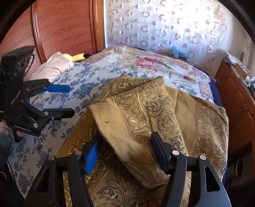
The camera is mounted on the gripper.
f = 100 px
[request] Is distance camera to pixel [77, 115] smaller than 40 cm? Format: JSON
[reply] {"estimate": true}
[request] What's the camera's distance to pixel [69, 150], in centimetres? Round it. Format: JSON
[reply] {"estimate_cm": 11}
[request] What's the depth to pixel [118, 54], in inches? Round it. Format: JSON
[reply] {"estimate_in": 38}
